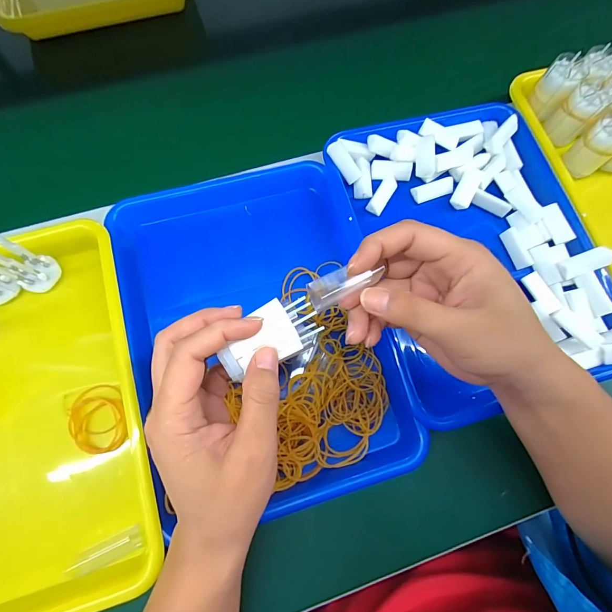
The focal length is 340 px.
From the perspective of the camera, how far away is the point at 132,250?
1.150ft

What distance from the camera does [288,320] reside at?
0.789ft

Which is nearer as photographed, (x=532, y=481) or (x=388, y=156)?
(x=532, y=481)

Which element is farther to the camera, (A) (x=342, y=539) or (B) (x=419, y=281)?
(A) (x=342, y=539)

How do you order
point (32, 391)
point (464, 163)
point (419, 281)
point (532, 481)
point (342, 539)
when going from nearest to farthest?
point (419, 281), point (532, 481), point (342, 539), point (464, 163), point (32, 391)

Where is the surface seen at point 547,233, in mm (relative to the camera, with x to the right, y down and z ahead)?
(265, -79, 368)

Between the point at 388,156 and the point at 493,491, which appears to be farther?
the point at 388,156

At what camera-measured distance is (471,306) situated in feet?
0.722

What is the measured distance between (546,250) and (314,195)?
0.261 m

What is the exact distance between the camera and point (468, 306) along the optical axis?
221 mm

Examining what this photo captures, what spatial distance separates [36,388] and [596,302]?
652mm

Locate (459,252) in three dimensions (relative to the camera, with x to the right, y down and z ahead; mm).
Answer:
(101, -35, 222)

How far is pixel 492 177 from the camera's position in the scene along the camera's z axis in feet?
1.285

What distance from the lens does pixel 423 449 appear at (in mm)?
302

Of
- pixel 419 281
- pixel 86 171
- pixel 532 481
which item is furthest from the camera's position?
pixel 86 171

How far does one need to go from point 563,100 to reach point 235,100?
497 mm

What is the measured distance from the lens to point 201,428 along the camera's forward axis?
8.03 inches

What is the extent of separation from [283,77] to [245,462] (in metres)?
0.639

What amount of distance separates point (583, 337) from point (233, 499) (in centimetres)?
35.0

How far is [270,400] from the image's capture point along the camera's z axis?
20.6 centimetres

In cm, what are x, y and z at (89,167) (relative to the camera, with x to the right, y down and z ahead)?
(-38.3, -24.5, 59.5)

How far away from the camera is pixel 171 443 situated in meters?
0.193

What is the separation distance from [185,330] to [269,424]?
8.6cm
